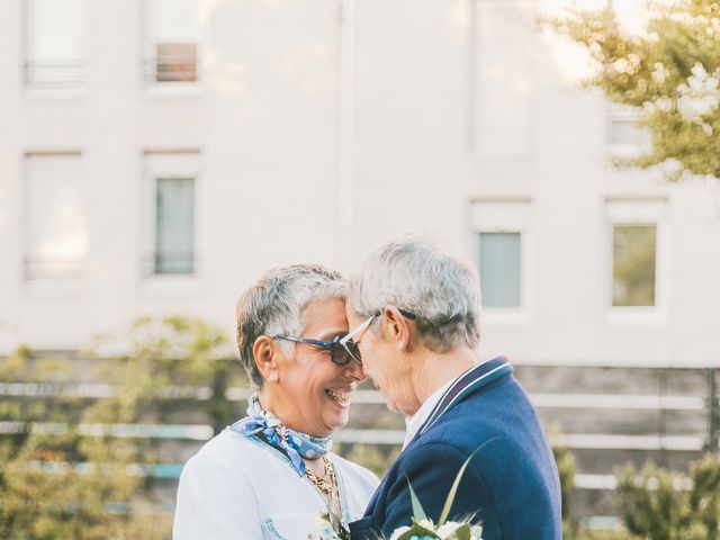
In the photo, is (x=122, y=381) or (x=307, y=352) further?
(x=122, y=381)

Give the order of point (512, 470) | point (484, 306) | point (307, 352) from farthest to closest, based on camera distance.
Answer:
point (484, 306) > point (307, 352) > point (512, 470)

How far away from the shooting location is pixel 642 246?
11.8 metres

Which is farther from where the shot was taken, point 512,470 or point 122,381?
point 122,381

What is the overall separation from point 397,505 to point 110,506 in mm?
7235

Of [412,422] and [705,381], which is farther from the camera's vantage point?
[705,381]

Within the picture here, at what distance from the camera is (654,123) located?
13.9 ft

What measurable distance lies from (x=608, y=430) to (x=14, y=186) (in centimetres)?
749

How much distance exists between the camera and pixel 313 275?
2309 millimetres

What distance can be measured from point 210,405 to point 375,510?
7334 millimetres

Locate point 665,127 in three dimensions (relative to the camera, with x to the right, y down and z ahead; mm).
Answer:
(1218, -567, 4176)

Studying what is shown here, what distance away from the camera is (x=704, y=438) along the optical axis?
8602 millimetres

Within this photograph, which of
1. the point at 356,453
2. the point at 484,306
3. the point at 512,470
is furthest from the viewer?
the point at 484,306

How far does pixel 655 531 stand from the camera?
277 inches

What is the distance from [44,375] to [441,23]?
5879 millimetres

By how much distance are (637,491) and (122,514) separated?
4.12m

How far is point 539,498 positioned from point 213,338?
7.68 metres

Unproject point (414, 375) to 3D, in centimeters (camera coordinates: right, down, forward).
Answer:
(11, 21, 206)

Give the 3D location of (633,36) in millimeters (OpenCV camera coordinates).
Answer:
(1050, -895, 4016)

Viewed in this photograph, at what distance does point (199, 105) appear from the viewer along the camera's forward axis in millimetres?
12344

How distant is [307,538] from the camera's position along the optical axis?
213 cm

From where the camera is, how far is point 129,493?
859 centimetres

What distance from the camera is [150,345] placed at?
916 centimetres
